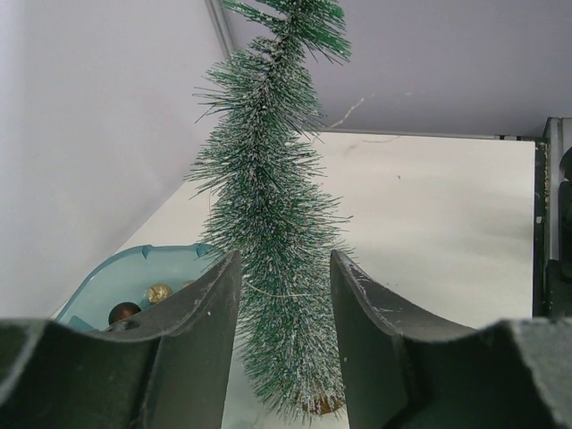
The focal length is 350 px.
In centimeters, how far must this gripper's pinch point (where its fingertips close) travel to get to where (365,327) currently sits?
7.0

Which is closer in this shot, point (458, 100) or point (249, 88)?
point (249, 88)

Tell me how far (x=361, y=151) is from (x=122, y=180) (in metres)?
0.506

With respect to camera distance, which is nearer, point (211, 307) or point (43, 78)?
point (211, 307)

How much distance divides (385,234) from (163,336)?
0.543 meters

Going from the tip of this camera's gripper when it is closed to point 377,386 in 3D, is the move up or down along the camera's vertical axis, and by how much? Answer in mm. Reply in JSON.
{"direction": "down", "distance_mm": 18}

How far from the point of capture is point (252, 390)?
1.412 feet

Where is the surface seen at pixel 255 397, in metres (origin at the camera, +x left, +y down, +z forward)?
(0.041, 0.220, 0.424)

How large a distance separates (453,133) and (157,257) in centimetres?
68.5

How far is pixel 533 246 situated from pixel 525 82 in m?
0.365

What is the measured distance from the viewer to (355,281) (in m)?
0.106

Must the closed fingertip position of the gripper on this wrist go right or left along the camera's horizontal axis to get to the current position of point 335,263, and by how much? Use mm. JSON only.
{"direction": "right", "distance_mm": 20}

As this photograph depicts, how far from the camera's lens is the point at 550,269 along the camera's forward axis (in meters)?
0.458

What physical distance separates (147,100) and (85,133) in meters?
0.157

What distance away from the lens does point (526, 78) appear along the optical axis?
0.662 metres

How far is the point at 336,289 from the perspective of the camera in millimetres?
132

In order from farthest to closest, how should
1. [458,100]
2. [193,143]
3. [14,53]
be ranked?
[193,143] → [458,100] → [14,53]

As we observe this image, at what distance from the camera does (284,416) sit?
15.80 inches

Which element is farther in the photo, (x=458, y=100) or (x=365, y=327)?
(x=458, y=100)

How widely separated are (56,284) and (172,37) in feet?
1.831

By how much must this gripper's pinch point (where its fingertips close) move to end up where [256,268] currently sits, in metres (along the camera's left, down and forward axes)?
(0.024, 0.023, 0.125)

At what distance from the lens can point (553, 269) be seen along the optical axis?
45.6 cm

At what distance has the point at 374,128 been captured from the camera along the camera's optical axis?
0.883 m

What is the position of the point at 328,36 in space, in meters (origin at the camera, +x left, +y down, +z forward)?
(-0.023, -0.106, 0.203)

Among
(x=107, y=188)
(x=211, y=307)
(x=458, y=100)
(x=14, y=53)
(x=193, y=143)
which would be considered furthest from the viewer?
(x=193, y=143)

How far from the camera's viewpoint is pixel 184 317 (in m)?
0.081

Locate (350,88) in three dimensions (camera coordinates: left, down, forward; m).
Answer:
(-0.149, -0.311, 0.839)
